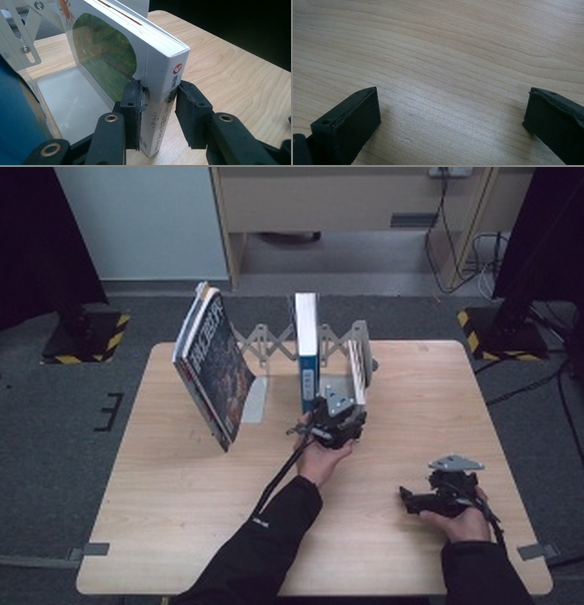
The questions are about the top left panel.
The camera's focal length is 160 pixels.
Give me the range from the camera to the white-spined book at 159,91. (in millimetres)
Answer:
Its depth is about 87 mm.
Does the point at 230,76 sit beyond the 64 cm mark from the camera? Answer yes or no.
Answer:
no
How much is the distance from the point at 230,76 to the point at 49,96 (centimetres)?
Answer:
My estimate is 28.4 cm.
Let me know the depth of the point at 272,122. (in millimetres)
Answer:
The point at 272,122 sits about 213 mm away.
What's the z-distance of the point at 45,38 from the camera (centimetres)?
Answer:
31.3 cm or so.
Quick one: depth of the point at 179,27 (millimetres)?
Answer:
Around 393 mm.
